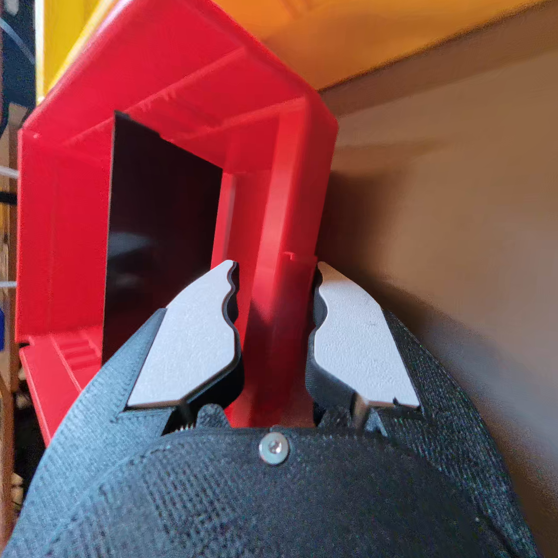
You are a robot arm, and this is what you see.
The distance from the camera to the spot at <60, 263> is 26.2 cm.
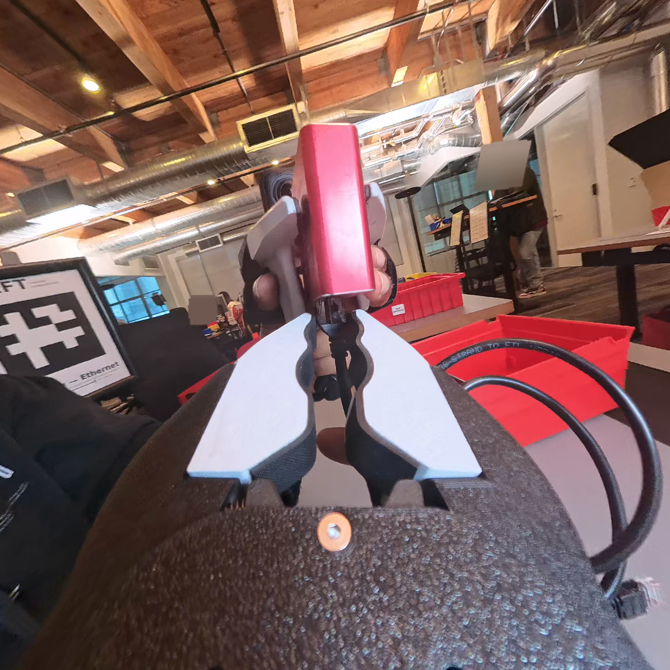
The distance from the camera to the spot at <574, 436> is 33.2 cm.
